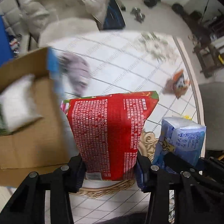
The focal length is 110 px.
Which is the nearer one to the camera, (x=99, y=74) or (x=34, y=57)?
(x=34, y=57)

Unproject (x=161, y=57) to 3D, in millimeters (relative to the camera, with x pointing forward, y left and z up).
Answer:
(358, -191, 210)

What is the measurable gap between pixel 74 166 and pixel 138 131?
0.059m

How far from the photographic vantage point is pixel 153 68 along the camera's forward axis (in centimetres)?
35.0

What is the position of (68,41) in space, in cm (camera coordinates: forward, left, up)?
(30.8, 14.8, 25.0)

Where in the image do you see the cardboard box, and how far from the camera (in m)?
(23,145), 0.259 m

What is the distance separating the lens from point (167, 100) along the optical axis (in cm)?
35.5

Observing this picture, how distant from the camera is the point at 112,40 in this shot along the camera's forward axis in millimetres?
331

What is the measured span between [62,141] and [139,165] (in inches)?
10.19

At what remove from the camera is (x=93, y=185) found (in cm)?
29.1

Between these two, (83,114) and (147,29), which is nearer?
(83,114)

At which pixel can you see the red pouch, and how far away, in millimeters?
[112,134], 72 millimeters

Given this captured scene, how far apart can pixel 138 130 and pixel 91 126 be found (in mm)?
31

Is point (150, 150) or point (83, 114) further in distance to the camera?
point (150, 150)

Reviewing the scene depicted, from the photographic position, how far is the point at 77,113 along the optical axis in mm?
70

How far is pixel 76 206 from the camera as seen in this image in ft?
0.928

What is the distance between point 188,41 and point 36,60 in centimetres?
224.3

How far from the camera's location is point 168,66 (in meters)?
0.362

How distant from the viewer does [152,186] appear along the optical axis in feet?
0.194
